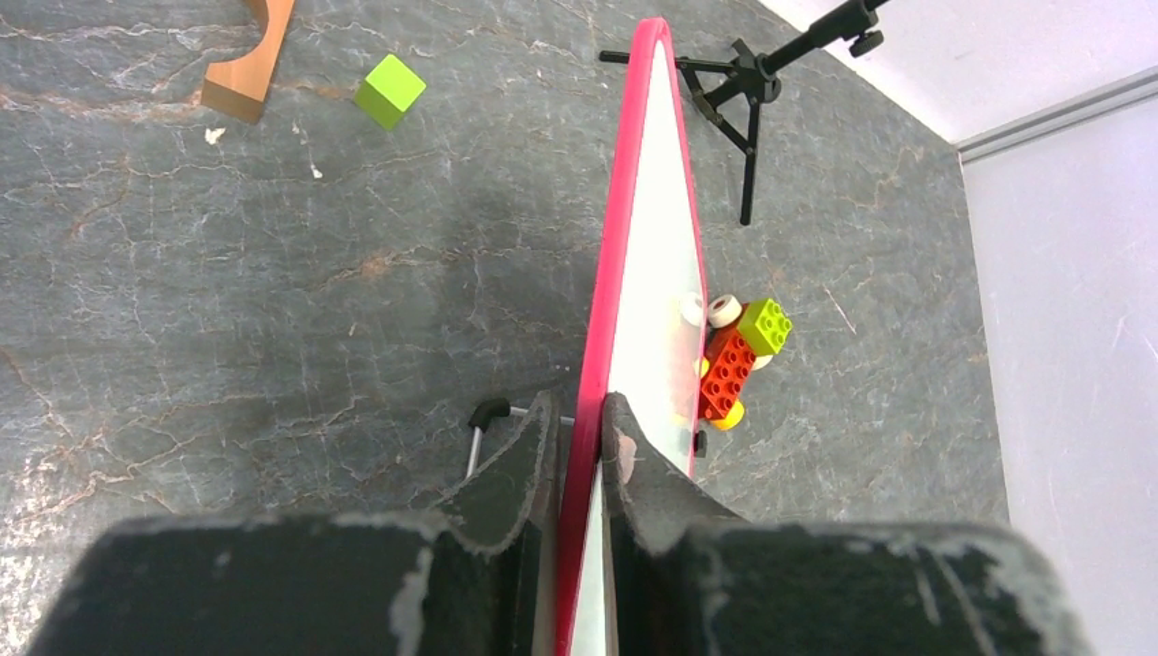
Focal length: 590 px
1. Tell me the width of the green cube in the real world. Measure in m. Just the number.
0.03
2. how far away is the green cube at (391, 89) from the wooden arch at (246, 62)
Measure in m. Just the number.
0.07
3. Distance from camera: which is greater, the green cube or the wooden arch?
green cube
